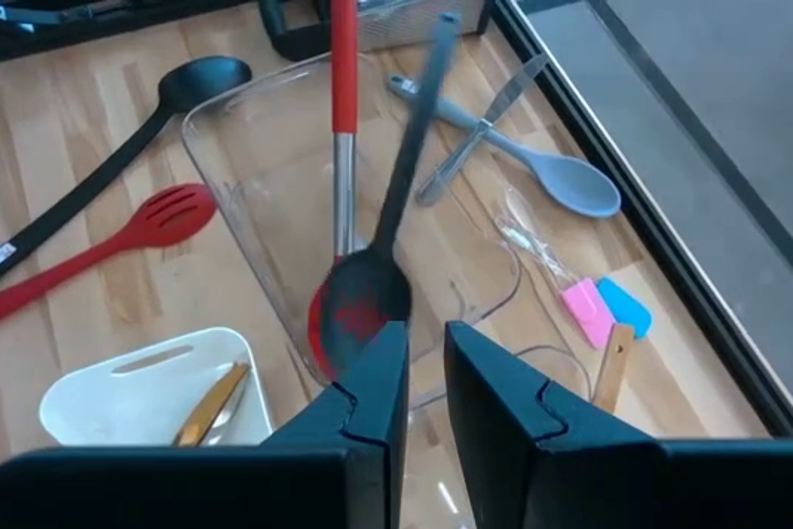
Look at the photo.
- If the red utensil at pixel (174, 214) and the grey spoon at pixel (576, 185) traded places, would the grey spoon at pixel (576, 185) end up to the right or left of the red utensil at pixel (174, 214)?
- left
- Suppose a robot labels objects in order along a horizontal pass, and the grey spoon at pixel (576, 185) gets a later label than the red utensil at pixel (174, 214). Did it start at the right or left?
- left
